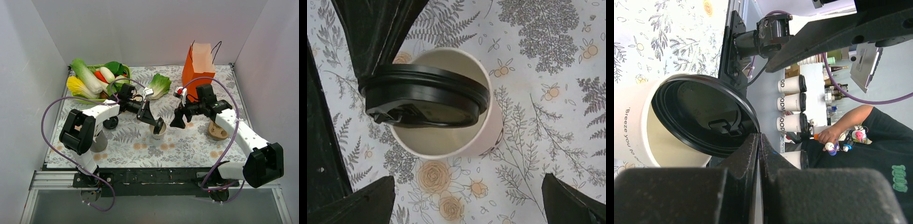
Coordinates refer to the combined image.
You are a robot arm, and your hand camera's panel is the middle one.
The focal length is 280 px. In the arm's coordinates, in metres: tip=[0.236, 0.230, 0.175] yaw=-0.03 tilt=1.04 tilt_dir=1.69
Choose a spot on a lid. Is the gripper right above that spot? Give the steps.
Lid: at (424, 98)
Going straight down, the gripper lands at: (506, 185)
Error right in the picture: about -0.024 m
Error up in the picture: about 0.048 m
Picture right, in the arm's axes = (cos(yaw), sin(yaw)) = (cos(-0.03), sin(-0.03)) = (1.000, -0.030)
Picture up, in the arm's axes = (-sin(yaw), cos(yaw)) = (0.030, 1.000)
Move = error right * picture right + error up * picture up = -0.024 * (1.000, -0.030) + 0.048 * (0.030, 1.000) = (-0.023, 0.049) m
New position = tip + move = (0.236, 0.230) + (-0.023, 0.049) = (0.213, 0.279) m
Distance to move = sqrt((-0.023)^2 + 0.049^2) = 0.054 m
Lined up (within 0.02 m)? 0.054 >= 0.02, so no
